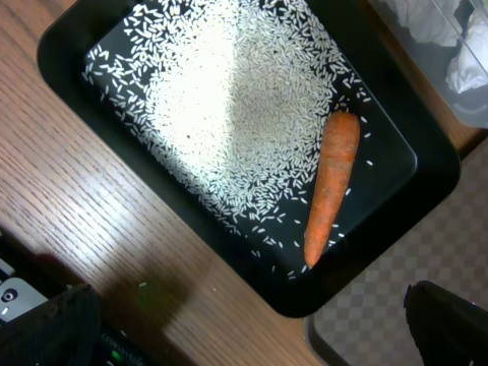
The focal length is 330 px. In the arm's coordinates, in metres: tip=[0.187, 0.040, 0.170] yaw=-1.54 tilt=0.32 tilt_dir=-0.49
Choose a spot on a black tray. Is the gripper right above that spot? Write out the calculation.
Black tray: pixel (401, 187)
Going straight down, the gripper lands at: (214, 185)
Error right in the image: about 0.165 m
Error up in the image: about -0.005 m
Image right, in the arm's axes = (cos(yaw), sin(yaw)) = (cos(-1.54), sin(-1.54)) = (0.031, -1.000)
Image up, in the arm's axes = (-sin(yaw), cos(yaw)) = (1.000, 0.031)
Move = error right * image right + error up * image up = 0.165 * (0.031, -1.000) + (-0.005) * (1.000, 0.031) = (0.000, -0.165) m
Target = tip + move = (0.187, 0.040) + (0.000, -0.165) = (0.187, -0.125) m
Distance to move = sqrt(0.000^2 + (-0.165)^2) = 0.165 m
Lined up (within 0.02 m)? 0.165 >= 0.02, so no
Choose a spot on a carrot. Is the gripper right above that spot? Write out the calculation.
Carrot: pixel (342, 136)
Going straight down, the gripper lands at: (214, 185)
Error right in the image: about 0.095 m
Error up in the image: about 0.041 m
Image right, in the arm's axes = (cos(yaw), sin(yaw)) = (cos(-1.54), sin(-1.54)) = (0.031, -1.000)
Image up, in the arm's axes = (-sin(yaw), cos(yaw)) = (1.000, 0.031)
Move = error right * image right + error up * image up = 0.095 * (0.031, -1.000) + 0.041 * (1.000, 0.031) = (0.044, -0.094) m
Target = tip + move = (0.187, 0.040) + (0.044, -0.094) = (0.231, -0.054) m
Distance to move = sqrt(0.044^2 + (-0.094)^2) = 0.104 m
Lined up (within 0.02 m)? 0.104 >= 0.02, so no
